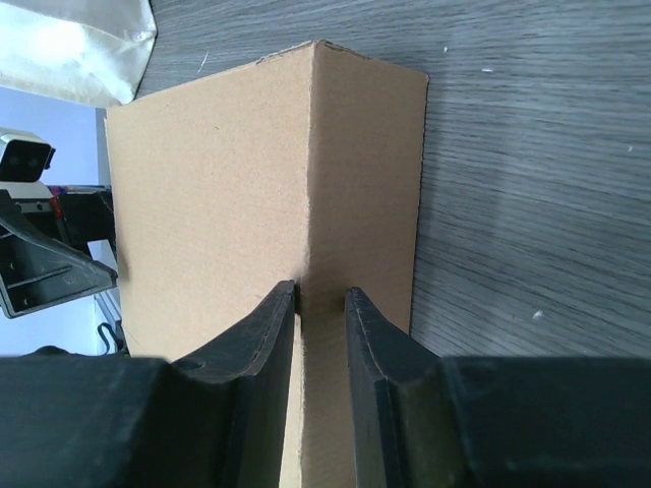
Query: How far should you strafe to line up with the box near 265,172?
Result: 2.1 cm to the left
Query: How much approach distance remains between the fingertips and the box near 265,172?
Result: 3.6 cm
